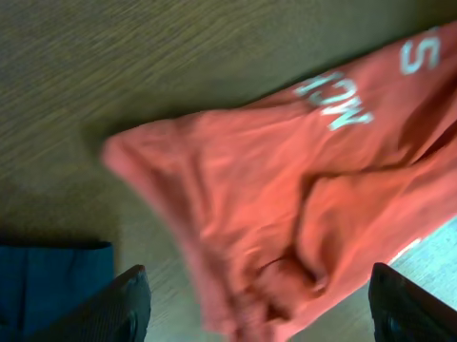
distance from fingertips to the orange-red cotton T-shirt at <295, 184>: 18.6 cm.
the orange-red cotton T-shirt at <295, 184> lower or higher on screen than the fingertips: Higher.
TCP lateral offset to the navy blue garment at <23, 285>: Left: 17.3 cm.
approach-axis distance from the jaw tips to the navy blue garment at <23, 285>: 9.2 cm.
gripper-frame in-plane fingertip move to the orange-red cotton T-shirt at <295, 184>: Right: 3.1 cm; down: 6.0 cm.
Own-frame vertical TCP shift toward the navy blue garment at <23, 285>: Down.
